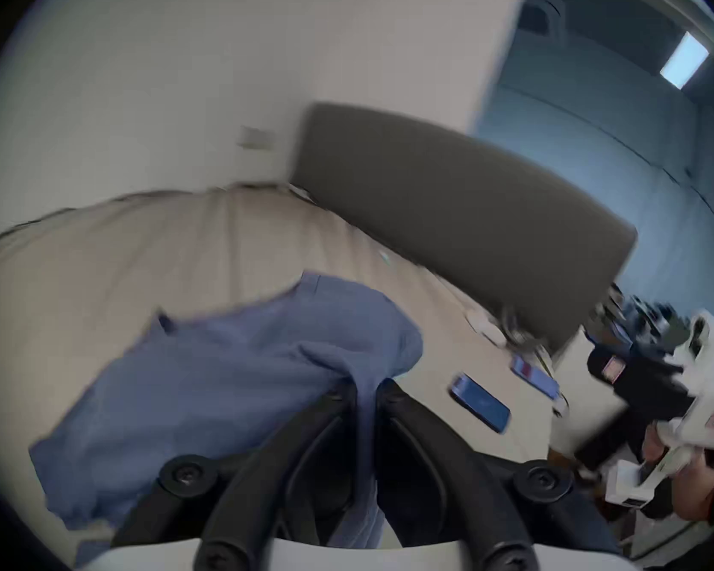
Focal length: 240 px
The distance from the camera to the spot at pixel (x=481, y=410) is 15.4 in.
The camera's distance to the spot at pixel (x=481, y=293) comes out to 28.8 in.
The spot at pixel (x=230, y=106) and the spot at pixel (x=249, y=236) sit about 26.5 in from each other.
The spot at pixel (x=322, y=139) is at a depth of 39.5 in.
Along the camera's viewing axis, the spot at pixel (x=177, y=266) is 18.8 in out.
